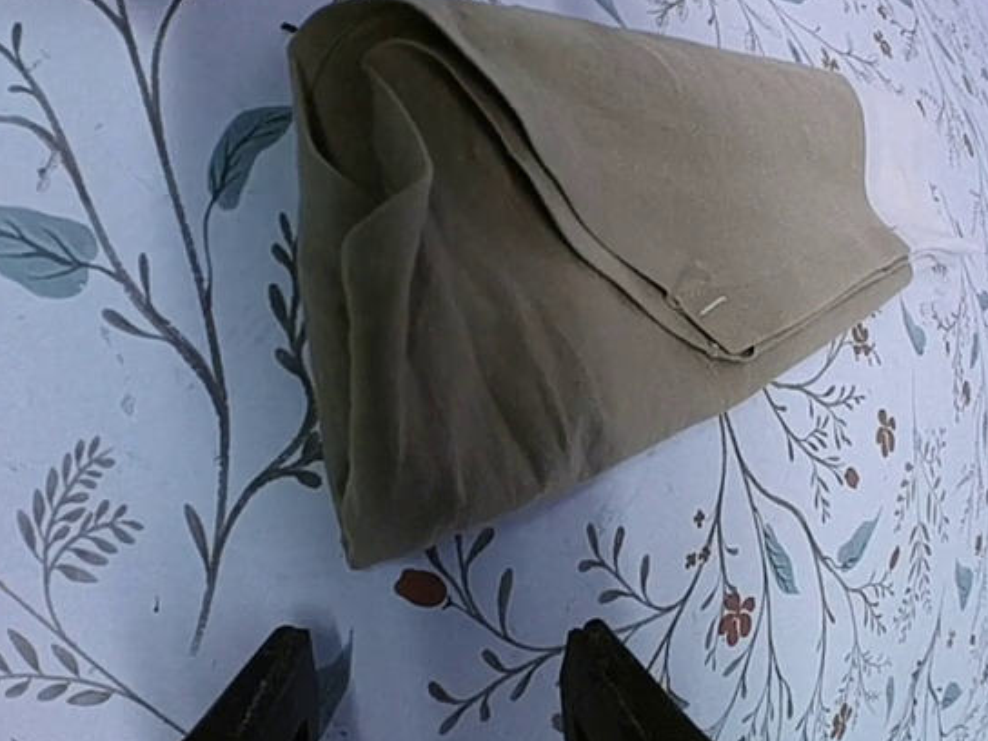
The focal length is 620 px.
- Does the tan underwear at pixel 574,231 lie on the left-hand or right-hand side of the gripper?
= right
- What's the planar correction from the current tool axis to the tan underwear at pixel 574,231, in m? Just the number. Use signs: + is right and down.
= 0.03, -0.05
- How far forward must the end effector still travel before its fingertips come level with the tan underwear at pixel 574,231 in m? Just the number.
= 0.06
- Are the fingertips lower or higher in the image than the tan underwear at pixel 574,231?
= lower
